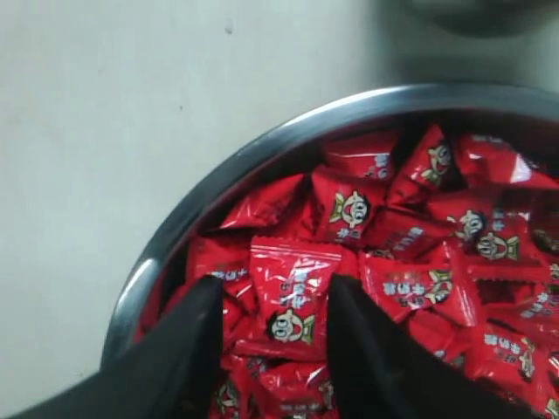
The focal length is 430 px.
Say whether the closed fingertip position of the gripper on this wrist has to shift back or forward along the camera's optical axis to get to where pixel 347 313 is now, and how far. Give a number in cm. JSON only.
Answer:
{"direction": "back", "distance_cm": 2.6}

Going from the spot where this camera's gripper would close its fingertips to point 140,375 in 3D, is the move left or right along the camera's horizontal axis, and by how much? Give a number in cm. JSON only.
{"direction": "left", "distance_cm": 2.2}

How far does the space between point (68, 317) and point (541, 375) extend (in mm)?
197

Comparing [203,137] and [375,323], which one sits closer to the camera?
[375,323]

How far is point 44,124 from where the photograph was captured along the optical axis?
0.172 m

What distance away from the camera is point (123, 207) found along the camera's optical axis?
17.7 centimetres

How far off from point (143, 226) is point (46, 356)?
7.3 centimetres

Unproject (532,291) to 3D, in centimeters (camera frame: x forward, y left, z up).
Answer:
(16.5, -9.7, -3.8)

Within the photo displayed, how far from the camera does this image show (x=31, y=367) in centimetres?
19.0

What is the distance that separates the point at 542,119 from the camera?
0.134 metres

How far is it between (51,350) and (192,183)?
3.80 inches

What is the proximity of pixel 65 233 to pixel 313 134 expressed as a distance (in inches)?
4.48

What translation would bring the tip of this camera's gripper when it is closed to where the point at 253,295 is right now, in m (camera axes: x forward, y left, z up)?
(0.042, 0.009, -0.007)

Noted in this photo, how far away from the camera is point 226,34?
0.543ft

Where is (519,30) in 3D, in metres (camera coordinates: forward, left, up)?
(0.164, -0.091, 0.061)

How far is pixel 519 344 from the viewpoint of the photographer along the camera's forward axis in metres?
0.172

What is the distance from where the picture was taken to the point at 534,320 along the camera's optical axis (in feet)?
0.556

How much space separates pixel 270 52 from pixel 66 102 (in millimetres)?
82

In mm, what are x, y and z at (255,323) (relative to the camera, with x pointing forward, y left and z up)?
(152, 8, -47)

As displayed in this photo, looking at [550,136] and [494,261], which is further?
[494,261]

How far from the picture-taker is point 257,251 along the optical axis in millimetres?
153

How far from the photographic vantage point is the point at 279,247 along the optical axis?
15.3 centimetres

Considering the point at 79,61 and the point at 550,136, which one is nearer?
the point at 550,136

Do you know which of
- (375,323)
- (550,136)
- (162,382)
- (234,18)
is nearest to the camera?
(162,382)

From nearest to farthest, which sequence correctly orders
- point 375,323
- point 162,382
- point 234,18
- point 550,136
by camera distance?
point 162,382 < point 375,323 < point 550,136 < point 234,18

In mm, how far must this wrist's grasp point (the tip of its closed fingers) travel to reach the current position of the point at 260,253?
35

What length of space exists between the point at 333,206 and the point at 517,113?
0.208 feet
